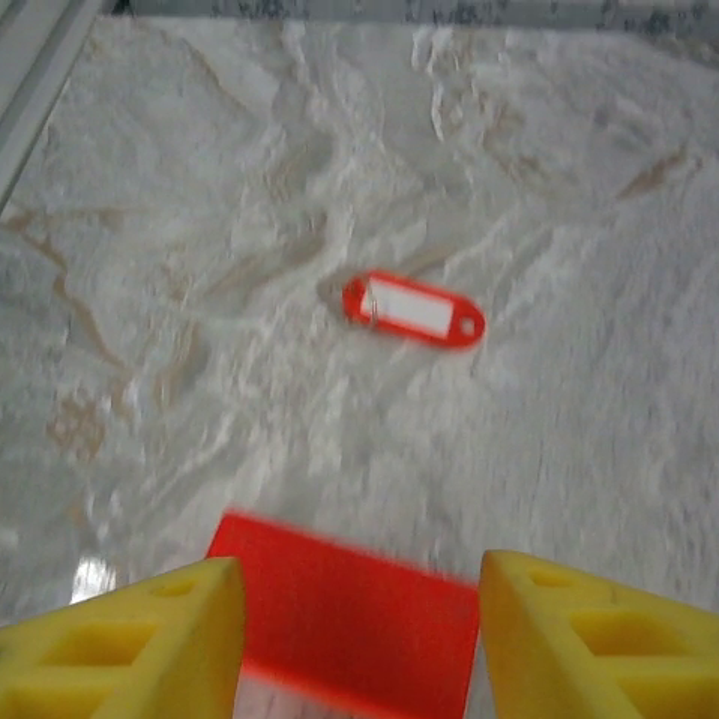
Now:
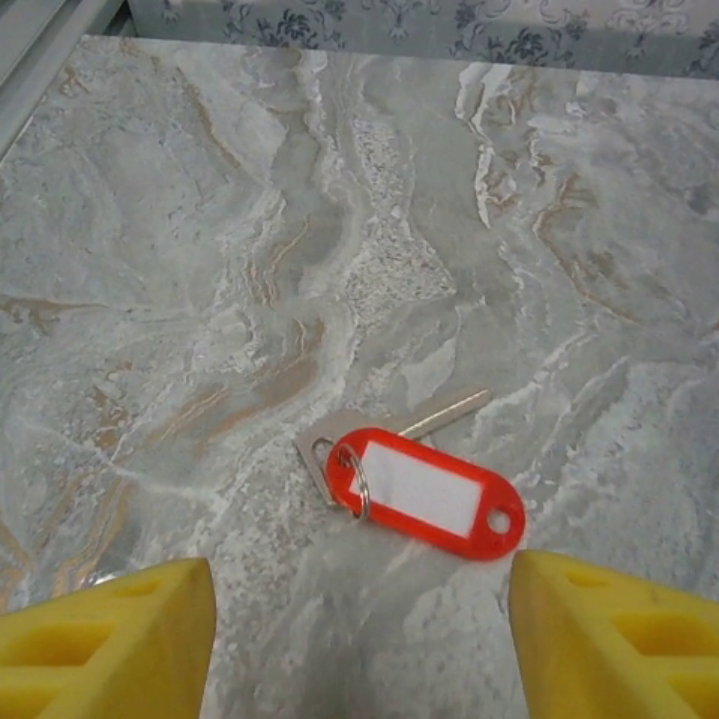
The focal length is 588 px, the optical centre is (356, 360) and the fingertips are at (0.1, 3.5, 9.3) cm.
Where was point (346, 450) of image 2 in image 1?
[355, 283]
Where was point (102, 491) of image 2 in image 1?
[178, 327]
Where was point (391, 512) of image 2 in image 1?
[390, 323]
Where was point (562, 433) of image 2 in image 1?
[507, 271]
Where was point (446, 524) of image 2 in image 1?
[430, 329]
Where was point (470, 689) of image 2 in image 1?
[455, 423]
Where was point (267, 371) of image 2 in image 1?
[289, 245]
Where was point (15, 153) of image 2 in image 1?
[62, 107]
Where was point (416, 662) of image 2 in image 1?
[416, 412]
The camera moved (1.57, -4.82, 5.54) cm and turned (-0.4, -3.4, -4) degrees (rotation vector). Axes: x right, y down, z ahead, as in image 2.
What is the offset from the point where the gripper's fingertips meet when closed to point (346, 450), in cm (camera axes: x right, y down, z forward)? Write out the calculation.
Match in image 1: (355, 283)
Lens distortion: small
With the camera's turn undone = (355, 283) rotated by (0.4, 3.4, 4) degrees = (395, 280)
Parallax in y = 280 - 450 = -170 px
Pixels from centre = 280 - 360 = -80 px
Depth = (focal length * move down - pixels from centre * move ahead) / parallax = (588 * (-4.82) - (-80) * 5.54) / (-170) = (-2834.16 - (-443.2)) / (-170) = -2390.96 / (-170) = 14.1 cm
Right of the camera = (x - centre x) * depth / focal length = (346 - 356) * 14.1 / 588 = -0.2 cm
Down from the camera = (y - centre y) * depth / focal length = (450 - 360) * 14.1 / 588 = 2.2 cm
From the fingertips = (right, down, depth) - fingertips = (-0.2, 2.2, 14.1) - (0.1, 3.5, 9.3) = (-0.3, -1.3, 4.8) cm
Between the fingers? no
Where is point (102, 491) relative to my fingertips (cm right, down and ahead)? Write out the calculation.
Match in image 1: (178, 327)
Lens distortion: small
With the camera's turn undone = (178, 327) rotated by (0.4, 3.4, 4) degrees = (218, 312)
Parallax in y = 312 - 491 = -179 px
Pixels from centre = 312 - 360 = -48 px
Depth = (focal length * move down - pixels from centre * move ahead) / parallax = (588 * (-4.82) - (-48) * 5.54) / (-179) = (-2834.16 - (-265.92)) / (-179) = -2568.24 / (-179) = 14.3 cm
Right of the camera = (x - centre x) * depth / focal length = (102 - 356) * 14.3 / 588 = -6.2 cm
Down from the camera = (y - centre y) * depth / focal length = (491 - 360) * 14.3 / 588 = 3.2 cm
From the fingertips = (right, down, depth) - fingertips = (-6.2, 3.2, 14.3) - (0.1, 3.5, 9.3) = (-6.3, -0.3, 5.0) cm
Between the fingers? no
